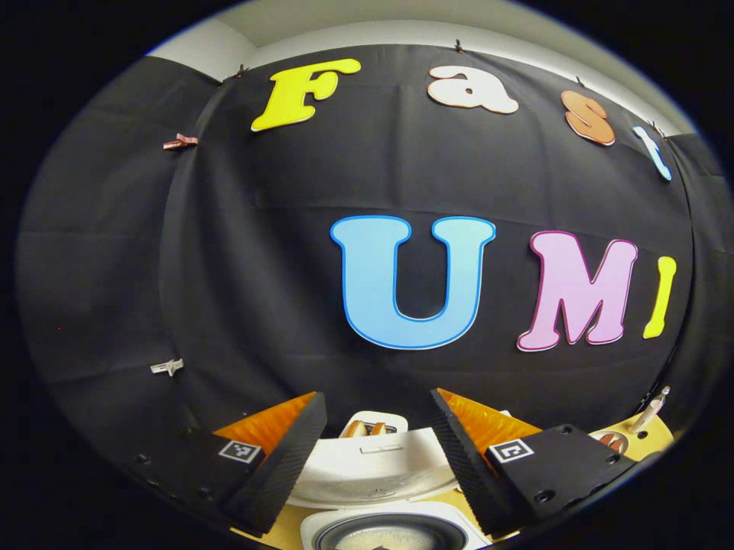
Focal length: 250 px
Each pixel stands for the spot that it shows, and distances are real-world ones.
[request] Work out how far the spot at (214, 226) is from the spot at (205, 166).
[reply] approx 21.2 cm
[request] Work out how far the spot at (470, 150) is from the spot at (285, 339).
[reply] approx 59.2 cm
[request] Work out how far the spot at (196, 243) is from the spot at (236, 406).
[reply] approx 50.2 cm
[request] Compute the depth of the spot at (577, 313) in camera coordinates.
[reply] Its depth is about 38.3 cm.
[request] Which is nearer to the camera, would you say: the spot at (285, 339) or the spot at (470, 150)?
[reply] The spot at (470, 150), I think.
